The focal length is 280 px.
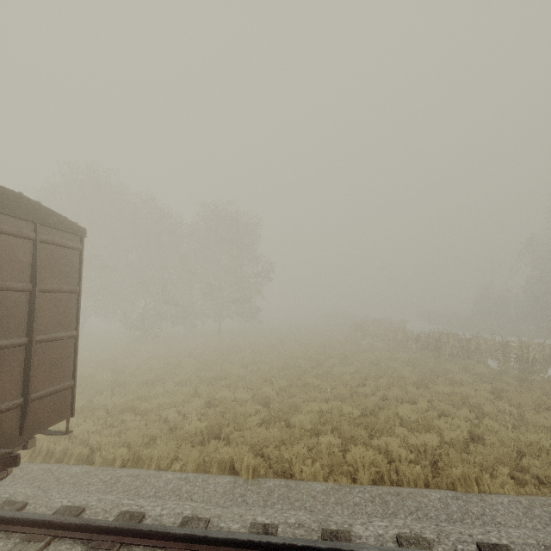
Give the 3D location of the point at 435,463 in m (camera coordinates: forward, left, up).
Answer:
(6.74, -3.91, -4.60)

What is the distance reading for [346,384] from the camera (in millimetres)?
12320

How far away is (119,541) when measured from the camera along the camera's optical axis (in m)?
3.76

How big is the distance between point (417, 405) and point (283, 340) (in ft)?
50.9

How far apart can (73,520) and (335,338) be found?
2398 cm

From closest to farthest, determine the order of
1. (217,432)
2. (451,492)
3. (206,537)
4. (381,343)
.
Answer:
(206,537), (451,492), (217,432), (381,343)

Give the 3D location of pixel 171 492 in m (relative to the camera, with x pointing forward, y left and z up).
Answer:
(5.05, 1.90, -3.97)

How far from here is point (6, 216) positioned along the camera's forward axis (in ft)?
13.7

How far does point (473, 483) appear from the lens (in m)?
5.16

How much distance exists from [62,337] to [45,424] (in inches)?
57.4

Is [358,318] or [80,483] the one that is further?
[358,318]

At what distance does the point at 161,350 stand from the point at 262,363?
802 centimetres

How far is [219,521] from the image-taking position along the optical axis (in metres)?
4.17

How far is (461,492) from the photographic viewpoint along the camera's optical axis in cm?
514

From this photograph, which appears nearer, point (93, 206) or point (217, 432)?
point (217, 432)

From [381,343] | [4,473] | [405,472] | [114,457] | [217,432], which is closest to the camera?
[4,473]

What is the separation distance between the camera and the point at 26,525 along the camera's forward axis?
3.99 meters

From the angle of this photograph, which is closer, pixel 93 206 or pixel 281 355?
pixel 281 355

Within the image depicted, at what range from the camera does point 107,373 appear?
543 inches

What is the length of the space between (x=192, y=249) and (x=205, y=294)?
4.58 meters

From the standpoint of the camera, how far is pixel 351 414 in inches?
334

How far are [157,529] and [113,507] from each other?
1.29 metres

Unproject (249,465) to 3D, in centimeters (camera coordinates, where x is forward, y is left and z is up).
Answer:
(564, 54, -389)
